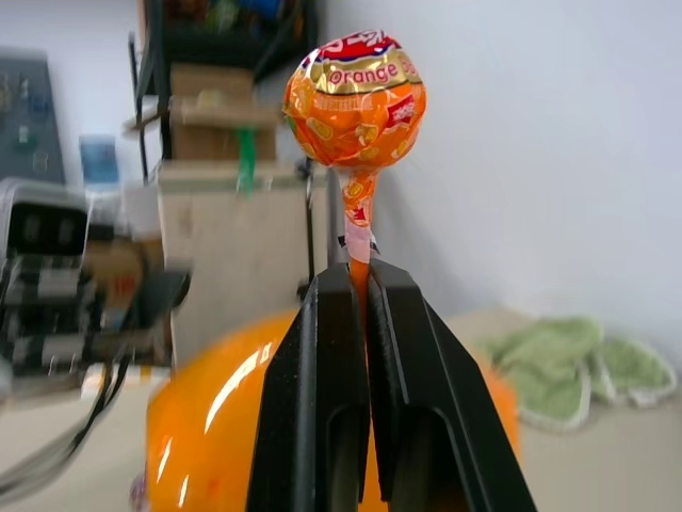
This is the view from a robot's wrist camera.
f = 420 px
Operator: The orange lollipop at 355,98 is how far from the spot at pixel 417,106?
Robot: 1.4 centimetres
